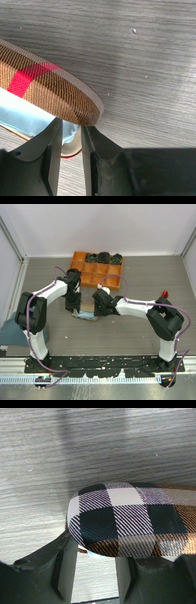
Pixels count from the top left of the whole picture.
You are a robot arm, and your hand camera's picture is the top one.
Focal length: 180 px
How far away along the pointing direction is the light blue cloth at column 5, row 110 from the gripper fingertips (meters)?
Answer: Approximately 0.021 m.
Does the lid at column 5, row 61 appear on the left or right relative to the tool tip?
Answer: Left.
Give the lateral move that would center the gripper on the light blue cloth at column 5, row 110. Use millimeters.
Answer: Left 64 mm.
